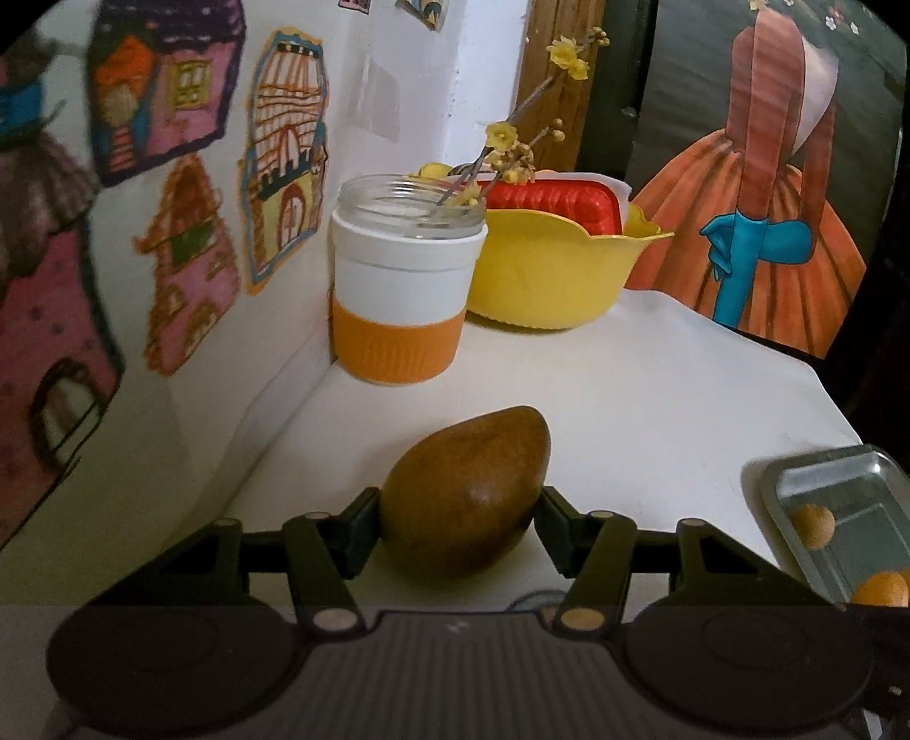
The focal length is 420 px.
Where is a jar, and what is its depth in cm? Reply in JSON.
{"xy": [407, 284], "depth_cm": 20.0}
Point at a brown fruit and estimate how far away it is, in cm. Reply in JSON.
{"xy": [467, 489], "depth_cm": 12.1}
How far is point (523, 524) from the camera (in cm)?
13.0
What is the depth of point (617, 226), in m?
0.270
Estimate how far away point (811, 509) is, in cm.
17.2
